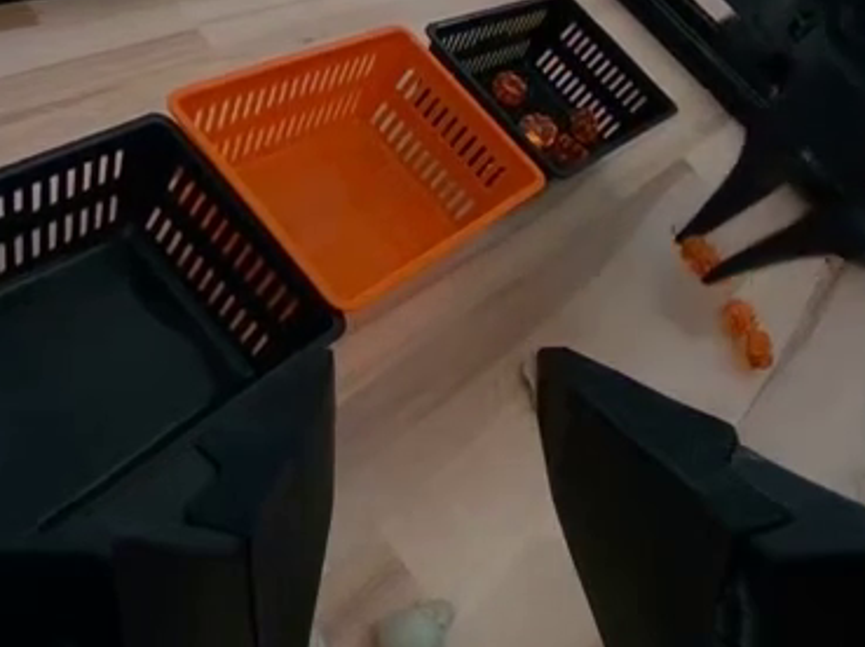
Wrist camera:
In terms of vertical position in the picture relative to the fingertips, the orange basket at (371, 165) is further up.
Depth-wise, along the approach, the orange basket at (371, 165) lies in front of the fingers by 30.5 centimetres.
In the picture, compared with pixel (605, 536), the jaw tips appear higher.
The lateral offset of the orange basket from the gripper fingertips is 1.6 centimetres to the left.
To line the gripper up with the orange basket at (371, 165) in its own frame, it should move 1.6 centimetres to the left and 3.9 centimetres down.
